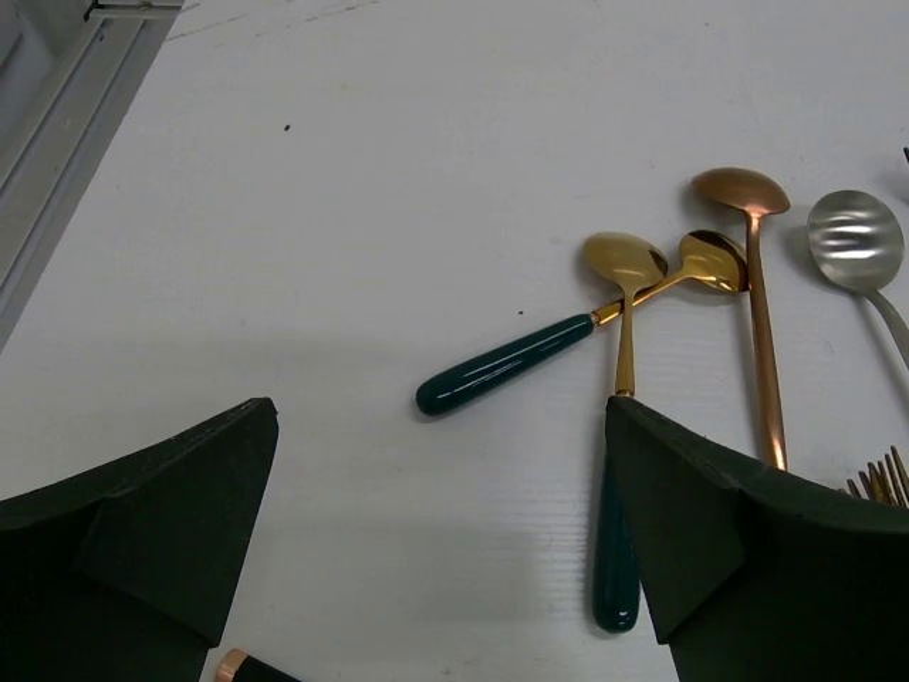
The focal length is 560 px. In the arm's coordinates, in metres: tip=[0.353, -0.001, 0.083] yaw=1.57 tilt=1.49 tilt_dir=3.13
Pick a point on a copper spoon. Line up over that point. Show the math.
Copper spoon: at (763, 327)
Spot straight below the gripper: (440, 499)
Error right in the picture ≈ 0.142 m
Error up in the picture ≈ 0.073 m
Picture right, in the arm's axes = (cos(yaw), sin(yaw)) = (cos(1.57), sin(1.57)) = (0.001, 1.000)
Picture up, in the arm's axes = (-sin(yaw), cos(yaw)) = (-1.000, 0.001)
Move = error right * picture right + error up * picture up = 0.142 * (0.001, 1.000) + 0.073 * (-1.000, 0.001) = (-0.073, 0.142) m
Target = tip + move = (0.353, -0.001) + (-0.073, 0.142) = (0.280, 0.141) m
Length of the move = sqrt((-0.073)^2 + 0.142^2) = 0.160 m
Lined up already (within 0.02 m)? 0.160 >= 0.02, so no
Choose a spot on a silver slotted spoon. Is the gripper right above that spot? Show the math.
Silver slotted spoon: at (855, 235)
Spot straight below the gripper: (440, 499)
Error right in the picture ≈ 0.194 m
Error up in the picture ≈ 0.118 m
Picture right, in the arm's axes = (cos(yaw), sin(yaw)) = (cos(1.57), sin(1.57)) = (0.001, 1.000)
Picture up, in the arm's axes = (-sin(yaw), cos(yaw)) = (-1.000, 0.001)
Move = error right * picture right + error up * picture up = 0.194 * (0.001, 1.000) + 0.118 * (-1.000, 0.001) = (-0.118, 0.194) m
Target = tip + move = (0.353, -0.001) + (-0.118, 0.194) = (0.235, 0.193) m
Length of the move = sqrt((-0.118)^2 + 0.194^2) = 0.227 m
Lined up (within 0.02 m)? 0.227 >= 0.02, so no
